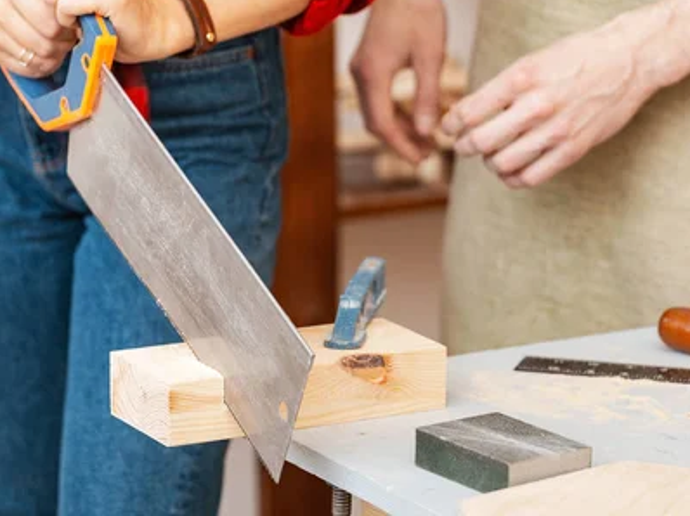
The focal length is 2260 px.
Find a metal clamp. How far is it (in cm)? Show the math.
Pixel: (358, 305)
Opposite edges: (338, 348), (378, 258)
Size in pixels = √((378 - 338)² + (348 - 258)²) = 98 px
True size ≈ 6.6 cm
Depth = focal length · true size / size in pixels = 2260 · 6.6 / 98 = 152.2 cm
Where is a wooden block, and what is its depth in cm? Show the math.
Pixel: (326, 399)
Opposite edges: (111, 399), (444, 371)
Size in pixels = √((444 - 111)² + (399 - 371)²) = 334 px
True size ≈ 21.5 cm
Depth = focal length · true size / size in pixels = 2260 · 21.5 / 334 = 145.5 cm
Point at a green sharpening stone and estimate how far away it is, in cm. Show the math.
Pixel: (496, 452)
Opposite edges: (415, 447), (590, 457)
Size in pixels = √((590 - 415)² + (457 - 447)²) = 175 px
True size ≈ 10.6 cm
Depth = focal length · true size / size in pixels = 2260 · 10.6 / 175 = 136.9 cm
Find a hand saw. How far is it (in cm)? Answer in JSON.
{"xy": [174, 238], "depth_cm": 147.7}
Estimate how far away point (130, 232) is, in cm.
154.2
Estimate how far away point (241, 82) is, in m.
1.733
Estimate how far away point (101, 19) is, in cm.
153.7
